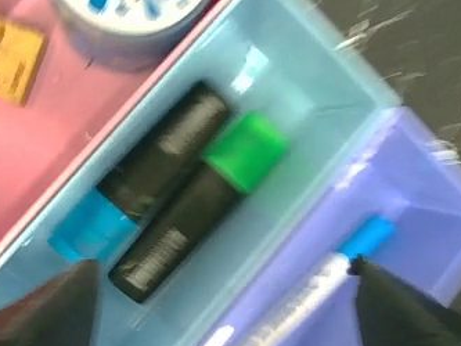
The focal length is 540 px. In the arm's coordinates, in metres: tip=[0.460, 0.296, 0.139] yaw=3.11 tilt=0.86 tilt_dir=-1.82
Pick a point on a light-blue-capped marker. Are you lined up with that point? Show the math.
Light-blue-capped marker: pixel (143, 177)
Spot straight below the gripper: (170, 237)
Offset right in the picture ≈ -0.012 m
Offset up in the picture ≈ 0.028 m
Picture right, in the arm's axes = (cos(yaw), sin(yaw)) = (cos(3.11), sin(3.11)) = (-1.000, 0.032)
Picture up, in the arm's axes = (-sin(yaw), cos(yaw)) = (-0.032, -1.000)
Move = offset right * picture right + offset up * picture up = -0.012 * (-1.000, 0.032) + 0.028 * (-0.032, -1.000) = (0.011, -0.028) m
Target = tip + move = (0.460, 0.296) + (0.011, -0.028) = (0.471, 0.268) m
Length of the move = sqrt(0.011^2 + (-0.028)^2) = 0.030 m
Lined up (within 0.02 m)? 0.030 >= 0.02, so no
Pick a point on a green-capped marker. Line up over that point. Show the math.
Green-capped marker: pixel (197, 205)
Spot straight below the gripper: (170, 237)
Offset right in the picture ≈ 0.013 m
Offset up in the picture ≈ 0.014 m
Picture right, in the arm's axes = (cos(yaw), sin(yaw)) = (cos(3.11), sin(3.11)) = (-1.000, 0.032)
Picture up, in the arm's axes = (-sin(yaw), cos(yaw)) = (-0.032, -1.000)
Move = offset right * picture right + offset up * picture up = 0.013 * (-1.000, 0.032) + 0.014 * (-0.032, -1.000) = (-0.013, -0.014) m
Target = tip + move = (0.460, 0.296) + (-0.013, -0.014) = (0.447, 0.282) m
Length of the move = sqrt((-0.013)^2 + (-0.014)^2) = 0.019 m
Lined up before moving (within 0.02 m)? 0.019 < 0.02, so yes
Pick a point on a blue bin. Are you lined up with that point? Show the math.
Blue bin: pixel (314, 74)
Spot straight below the gripper: (170, 237)
Offset right in the picture ≈ 0.063 m
Offset up in the picture ≈ 0.073 m
Picture right, in the arm's axes = (cos(yaw), sin(yaw)) = (cos(3.11), sin(3.11)) = (-1.000, 0.032)
Picture up, in the arm's axes = (-sin(yaw), cos(yaw)) = (-0.032, -1.000)
Move = offset right * picture right + offset up * picture up = 0.063 * (-1.000, 0.032) + 0.073 * (-0.032, -1.000) = (-0.065, -0.071) m
Target = tip + move = (0.460, 0.296) + (-0.065, -0.071) = (0.395, 0.225) m
Length of the move = sqrt((-0.065)^2 + (-0.071)^2) = 0.096 m
Lined up (within 0.02 m)? 0.096 >= 0.02, so no
